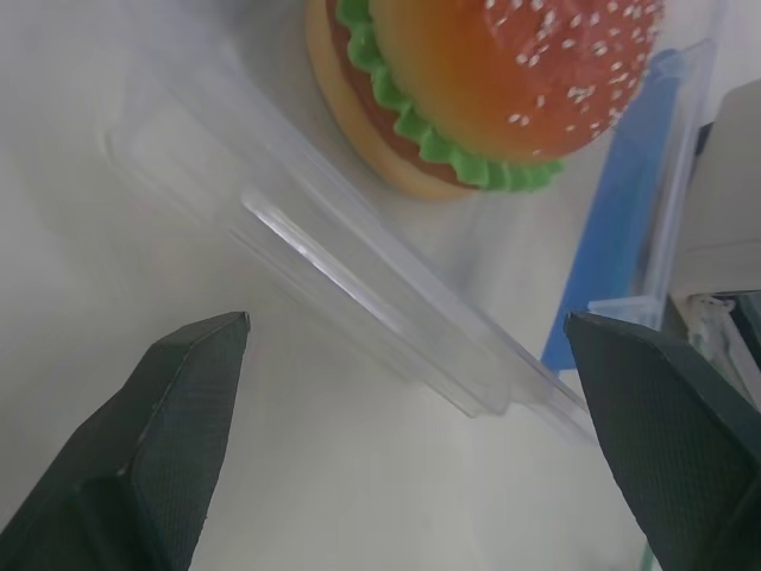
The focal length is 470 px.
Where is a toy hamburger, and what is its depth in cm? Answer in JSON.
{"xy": [460, 98], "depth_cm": 11.9}
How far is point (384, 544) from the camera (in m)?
0.136
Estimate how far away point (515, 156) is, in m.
0.135
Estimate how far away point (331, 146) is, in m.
0.144
